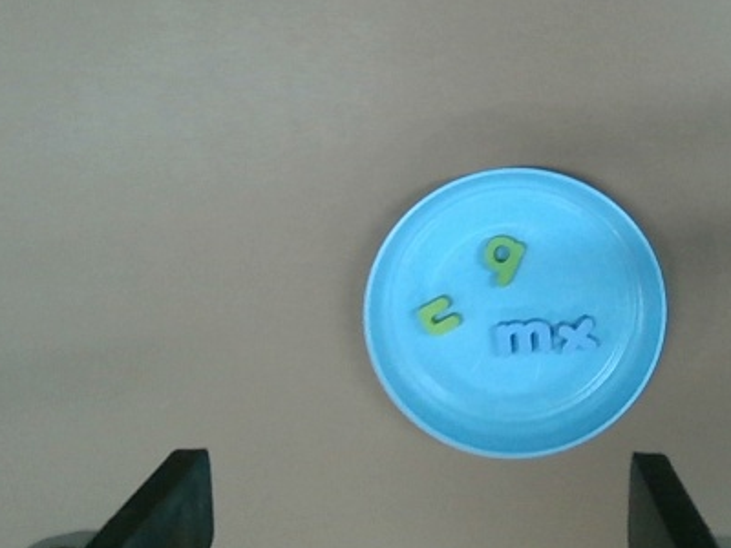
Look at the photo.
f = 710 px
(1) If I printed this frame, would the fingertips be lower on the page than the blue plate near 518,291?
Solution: yes
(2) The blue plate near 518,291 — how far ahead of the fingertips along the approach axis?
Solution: about 0.326m
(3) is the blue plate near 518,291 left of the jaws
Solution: no
